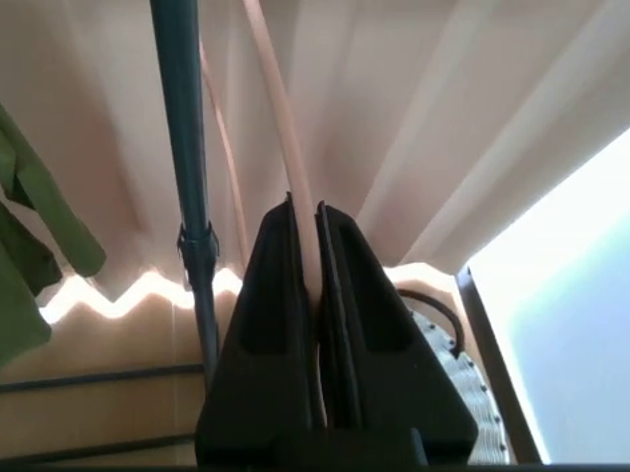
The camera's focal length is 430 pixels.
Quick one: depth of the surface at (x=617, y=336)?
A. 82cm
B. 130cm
A

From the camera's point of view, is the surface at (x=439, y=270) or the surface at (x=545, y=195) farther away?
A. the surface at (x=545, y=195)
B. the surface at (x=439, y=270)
B

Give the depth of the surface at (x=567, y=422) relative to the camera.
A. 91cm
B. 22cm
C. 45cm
A

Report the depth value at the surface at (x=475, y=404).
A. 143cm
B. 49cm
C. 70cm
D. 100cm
C

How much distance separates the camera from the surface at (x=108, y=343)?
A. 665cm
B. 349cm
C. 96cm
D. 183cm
C

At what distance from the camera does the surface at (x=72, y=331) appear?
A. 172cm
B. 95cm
B

